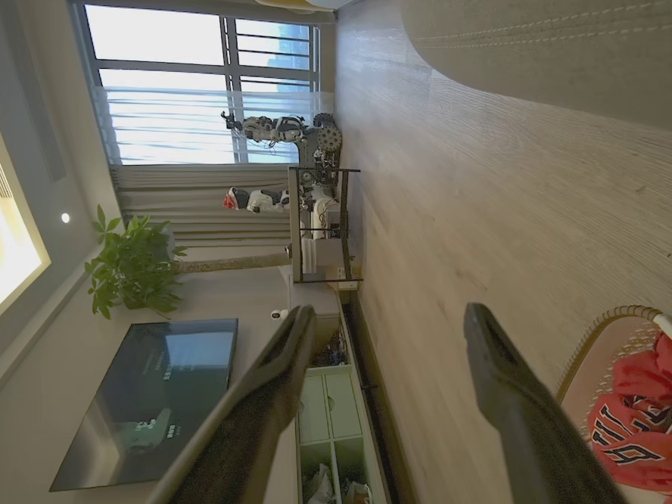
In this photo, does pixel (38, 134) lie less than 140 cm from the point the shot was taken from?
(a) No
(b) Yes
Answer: a
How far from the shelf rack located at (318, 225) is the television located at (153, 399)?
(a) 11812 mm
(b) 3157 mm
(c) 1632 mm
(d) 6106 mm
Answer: c
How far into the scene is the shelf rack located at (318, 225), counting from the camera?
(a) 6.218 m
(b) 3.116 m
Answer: b
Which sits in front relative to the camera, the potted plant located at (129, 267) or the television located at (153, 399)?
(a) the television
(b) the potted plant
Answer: a
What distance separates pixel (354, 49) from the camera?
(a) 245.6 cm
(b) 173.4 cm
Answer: a
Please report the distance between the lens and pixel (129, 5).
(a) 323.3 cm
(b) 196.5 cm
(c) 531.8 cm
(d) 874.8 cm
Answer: a
